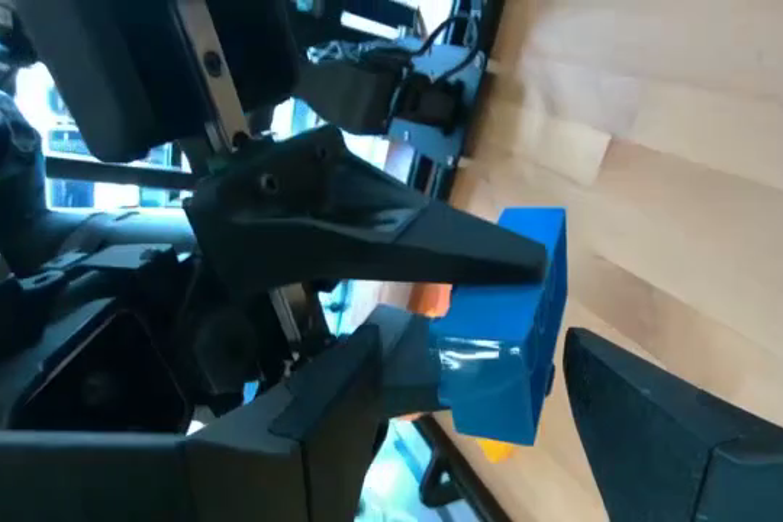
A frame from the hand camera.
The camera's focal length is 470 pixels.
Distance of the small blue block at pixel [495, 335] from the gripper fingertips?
9 mm
